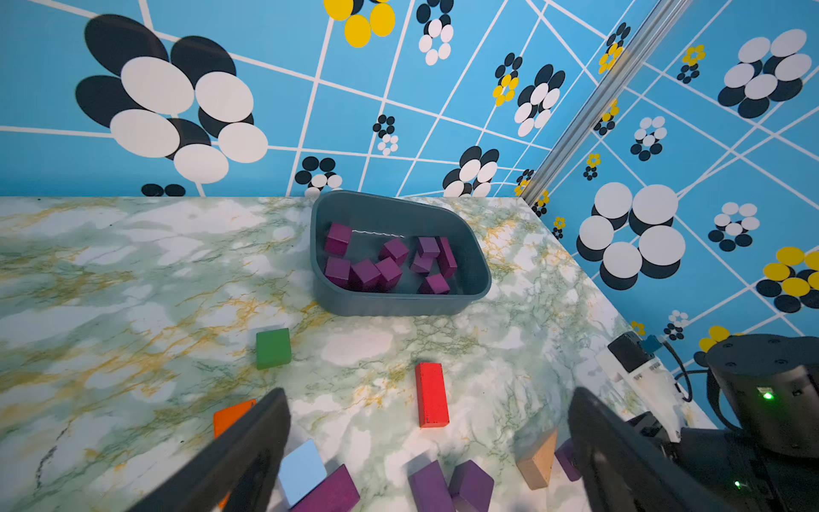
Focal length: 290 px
Q1. To set a cup down as far from the green cube at (274, 354) as possible, which side of the image should it go on, left or right? Answer in JSON.
A1. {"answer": "right"}

Q2. If one person said the brick at (328, 495) is left of the dark purple wooden cube at (470, 486) and another said the dark purple wooden cube at (470, 486) is left of the brick at (328, 495), which claim would be wrong, the second claim or the first claim? Answer in JSON.
A2. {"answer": "the second claim"}

Q3. With x increasing rightward, is the step dx from the image centre to the green cube at (274, 354) positive? Answer in JSON.
A3. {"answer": "no"}

Q4. If the brick at (328, 495) were stacked directly on top of the dark purple wooden cube at (470, 486), which way would the brick at (328, 495) have to shift sideways in the image: right or left? Answer in JSON.
A4. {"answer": "right"}

